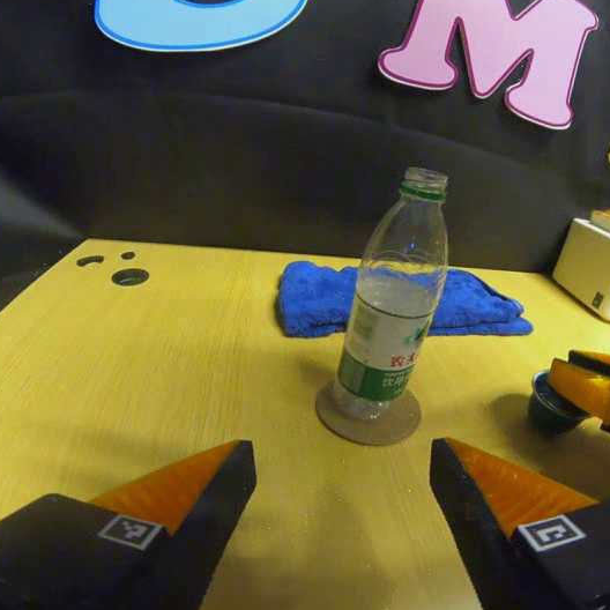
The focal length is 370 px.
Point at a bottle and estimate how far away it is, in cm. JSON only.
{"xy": [404, 261], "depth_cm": 24.5}
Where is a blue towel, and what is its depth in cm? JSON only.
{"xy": [317, 290], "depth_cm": 46.6}
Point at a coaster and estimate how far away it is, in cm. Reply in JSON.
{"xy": [388, 429], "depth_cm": 31.4}
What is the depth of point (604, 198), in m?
0.609
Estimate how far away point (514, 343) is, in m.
0.480
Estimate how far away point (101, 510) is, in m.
0.071
